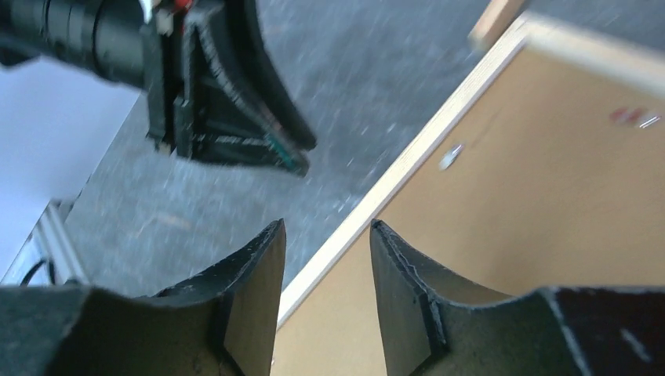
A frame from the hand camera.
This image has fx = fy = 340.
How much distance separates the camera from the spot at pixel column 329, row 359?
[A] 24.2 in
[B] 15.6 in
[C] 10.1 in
[C] 10.1 in
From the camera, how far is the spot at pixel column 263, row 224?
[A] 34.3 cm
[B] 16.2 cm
[A] 34.3 cm
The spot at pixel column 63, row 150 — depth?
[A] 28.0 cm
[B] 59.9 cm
[B] 59.9 cm
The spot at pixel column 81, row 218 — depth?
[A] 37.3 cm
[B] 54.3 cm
[B] 54.3 cm
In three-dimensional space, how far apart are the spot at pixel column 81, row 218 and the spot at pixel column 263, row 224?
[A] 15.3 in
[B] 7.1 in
[A] 15.3 in
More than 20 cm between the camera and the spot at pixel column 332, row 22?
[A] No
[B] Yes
[B] Yes
